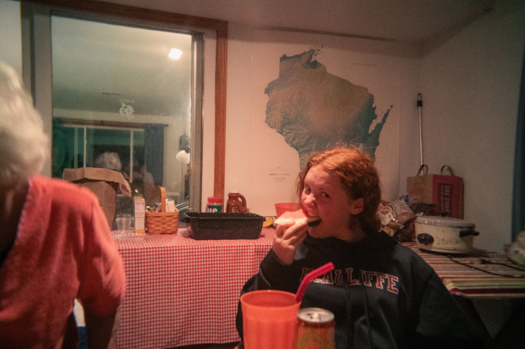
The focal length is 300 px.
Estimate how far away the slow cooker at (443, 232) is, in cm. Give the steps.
Edge pixels: (414, 228), (479, 233)
Real span ~ 36.9 cm
Span in pixels = sqrt((479 - 414)**2 + (233 - 228)**2) = 65 px
Distance from the camera = focal length * real span / span in pixels = 300 * 36.9 / 65 = 170.3 cm
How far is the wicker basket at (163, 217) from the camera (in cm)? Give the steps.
Edge pixels: (162, 187), (162, 234)
Real span ~ 30.2 cm
Span in pixels = 234 - 187 = 47 px
Distance from the camera = focal length * real span / span in pixels = 300 * 30.2 / 47 = 192.8 cm
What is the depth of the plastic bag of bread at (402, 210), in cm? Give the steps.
Edge pixels: (391, 202), (404, 223)
Real span ~ 17.3 cm
Span in pixels = sqrt((404 - 391)**2 + (223 - 202)**2) = 25 px
Distance from the camera = focal length * real span / span in pixels = 300 * 17.3 / 25 = 207.6 cm
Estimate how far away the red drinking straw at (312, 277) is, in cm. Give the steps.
Edge pixels: (294, 303), (333, 264)
Real span ~ 12.4 cm
Span in pixels = sqrt((333 - 294)**2 + (303 - 264)**2) = 55 px
Distance from the camera = focal length * real span / span in pixels = 300 * 12.4 / 55 = 67.6 cm
